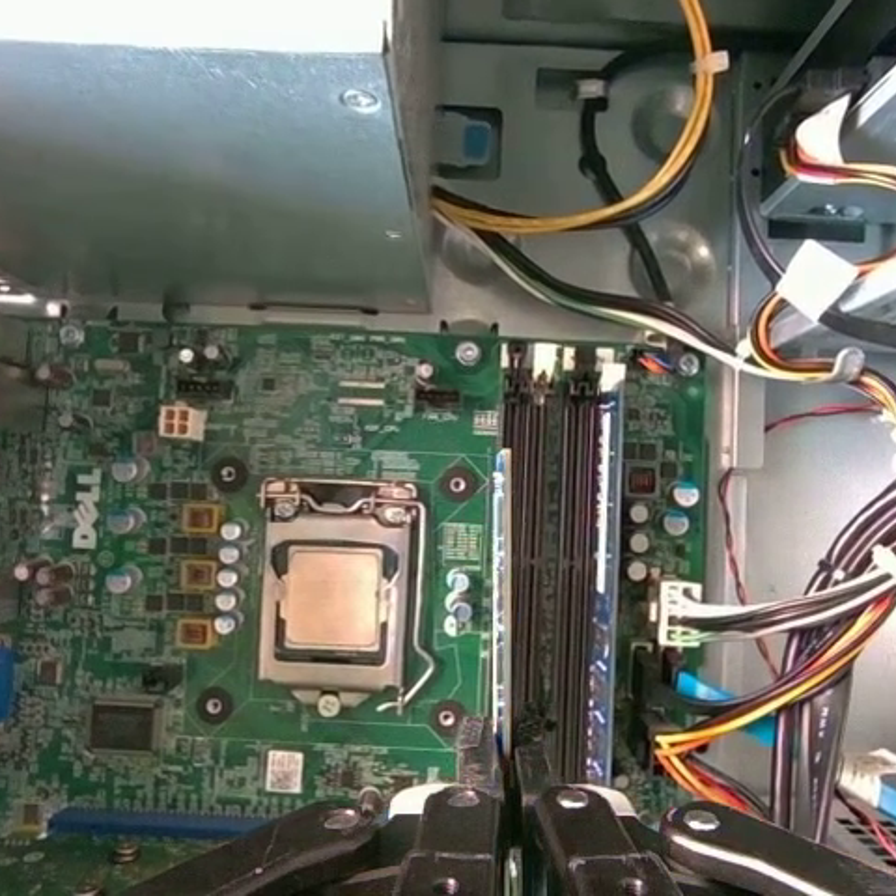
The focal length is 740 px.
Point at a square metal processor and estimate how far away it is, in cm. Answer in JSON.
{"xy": [331, 611], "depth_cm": 23.5}
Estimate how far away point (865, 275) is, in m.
0.172
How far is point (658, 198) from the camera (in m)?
0.204
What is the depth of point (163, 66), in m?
0.111
